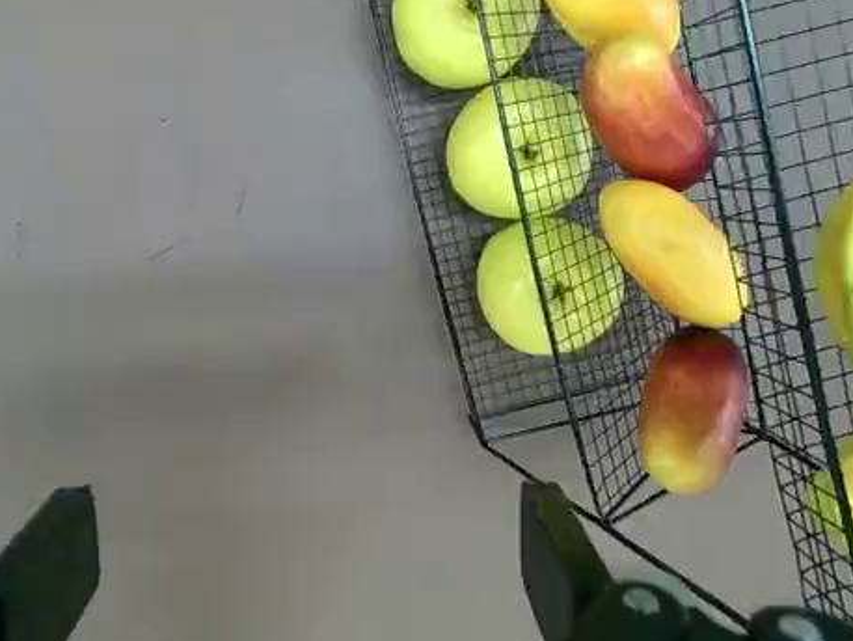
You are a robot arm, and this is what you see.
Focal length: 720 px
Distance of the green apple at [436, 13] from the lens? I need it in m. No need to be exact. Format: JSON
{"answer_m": 0.53}
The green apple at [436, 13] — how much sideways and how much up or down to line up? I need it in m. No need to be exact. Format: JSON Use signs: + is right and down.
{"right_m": 0.07, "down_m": -0.17}
